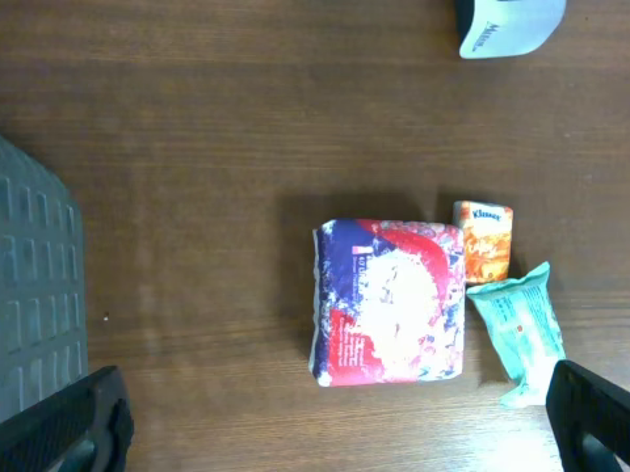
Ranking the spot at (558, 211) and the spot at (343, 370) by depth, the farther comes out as the spot at (558, 211).
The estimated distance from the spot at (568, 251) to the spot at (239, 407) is 35.4 cm.
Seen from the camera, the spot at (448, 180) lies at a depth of 41.2 cm.
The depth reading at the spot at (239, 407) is 38.2 cm.
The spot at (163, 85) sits 40.0 cm from the camera.
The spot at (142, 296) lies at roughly 38.4 cm from the camera.
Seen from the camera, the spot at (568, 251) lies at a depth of 41.5 cm.
